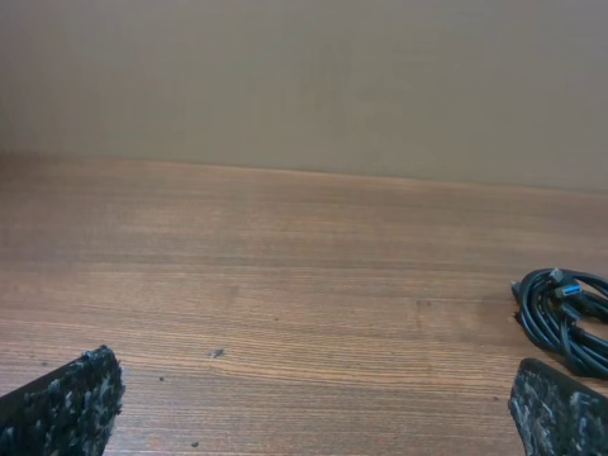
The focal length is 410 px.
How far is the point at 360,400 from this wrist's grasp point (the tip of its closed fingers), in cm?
20.9

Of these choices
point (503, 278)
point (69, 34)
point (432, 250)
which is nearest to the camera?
point (503, 278)

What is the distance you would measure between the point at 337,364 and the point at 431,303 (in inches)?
4.60

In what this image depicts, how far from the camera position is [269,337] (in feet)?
1.085

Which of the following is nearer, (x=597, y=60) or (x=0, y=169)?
(x=597, y=60)

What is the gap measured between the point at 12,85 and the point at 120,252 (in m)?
0.367

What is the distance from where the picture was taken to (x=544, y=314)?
1.074 feet

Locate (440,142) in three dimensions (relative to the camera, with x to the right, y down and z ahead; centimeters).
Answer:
(19.9, -12.5, 59.0)

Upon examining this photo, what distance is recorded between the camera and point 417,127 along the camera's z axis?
0.582 metres

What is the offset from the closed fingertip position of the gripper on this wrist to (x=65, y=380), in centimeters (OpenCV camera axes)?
(-4.7, -0.6, -1.8)

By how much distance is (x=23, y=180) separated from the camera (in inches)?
21.86

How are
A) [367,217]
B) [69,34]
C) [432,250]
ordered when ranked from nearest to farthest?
[432,250], [367,217], [69,34]

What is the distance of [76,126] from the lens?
0.622m

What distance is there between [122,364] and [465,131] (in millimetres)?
515

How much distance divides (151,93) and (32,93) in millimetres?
174

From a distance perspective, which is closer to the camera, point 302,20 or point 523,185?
point 302,20

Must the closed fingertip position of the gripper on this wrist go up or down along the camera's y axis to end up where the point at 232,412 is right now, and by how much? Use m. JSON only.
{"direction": "down", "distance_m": 0.088}

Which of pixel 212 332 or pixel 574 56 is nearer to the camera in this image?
pixel 212 332

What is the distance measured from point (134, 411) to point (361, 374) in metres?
0.156

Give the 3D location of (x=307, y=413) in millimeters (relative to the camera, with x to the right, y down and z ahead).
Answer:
(2, 123, 272)

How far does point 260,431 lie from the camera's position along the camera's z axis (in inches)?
10.28

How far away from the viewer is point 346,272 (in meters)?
0.408

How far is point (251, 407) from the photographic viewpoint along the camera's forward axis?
27.6cm

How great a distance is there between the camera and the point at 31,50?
57.0 centimetres

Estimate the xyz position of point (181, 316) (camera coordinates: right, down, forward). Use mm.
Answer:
(-102, 74, 348)

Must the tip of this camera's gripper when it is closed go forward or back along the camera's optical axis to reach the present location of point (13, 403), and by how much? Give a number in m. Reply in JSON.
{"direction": "back", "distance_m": 0.028}

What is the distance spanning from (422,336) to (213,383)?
16.9cm
